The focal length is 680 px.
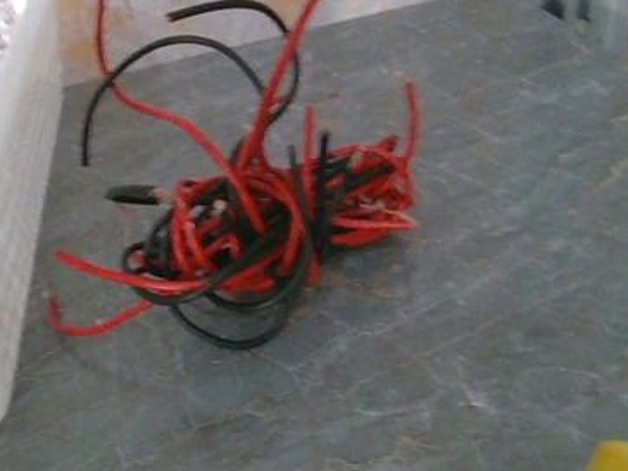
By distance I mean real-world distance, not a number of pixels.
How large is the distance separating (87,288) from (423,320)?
142mm

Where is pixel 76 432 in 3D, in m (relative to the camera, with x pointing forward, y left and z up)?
(0.229, 0.083, -0.069)

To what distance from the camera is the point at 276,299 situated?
24.4cm

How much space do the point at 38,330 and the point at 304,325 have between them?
111mm

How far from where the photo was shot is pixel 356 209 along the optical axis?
26.2cm

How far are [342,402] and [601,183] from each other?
158mm

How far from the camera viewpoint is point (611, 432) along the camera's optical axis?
0.210 m

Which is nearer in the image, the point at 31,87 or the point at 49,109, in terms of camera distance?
the point at 31,87

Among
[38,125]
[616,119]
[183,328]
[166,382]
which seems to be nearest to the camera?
[166,382]

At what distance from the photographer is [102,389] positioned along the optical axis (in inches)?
9.56

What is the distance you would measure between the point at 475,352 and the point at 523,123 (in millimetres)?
155

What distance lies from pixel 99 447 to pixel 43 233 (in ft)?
0.456

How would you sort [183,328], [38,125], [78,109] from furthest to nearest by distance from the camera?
[78,109], [38,125], [183,328]

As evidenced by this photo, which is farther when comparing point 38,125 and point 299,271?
point 38,125

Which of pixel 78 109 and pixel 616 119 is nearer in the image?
pixel 616 119

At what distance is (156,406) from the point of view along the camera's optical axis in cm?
23.4

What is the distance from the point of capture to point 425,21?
46.5 cm

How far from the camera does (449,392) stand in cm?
22.7

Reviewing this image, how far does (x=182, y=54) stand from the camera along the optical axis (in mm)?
472

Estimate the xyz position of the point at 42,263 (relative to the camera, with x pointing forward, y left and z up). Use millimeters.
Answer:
(304, 127, -13)

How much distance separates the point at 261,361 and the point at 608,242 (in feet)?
0.469

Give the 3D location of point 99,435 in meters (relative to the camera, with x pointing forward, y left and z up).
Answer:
(0.227, 0.074, -0.069)

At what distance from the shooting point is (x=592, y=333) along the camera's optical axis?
0.240m
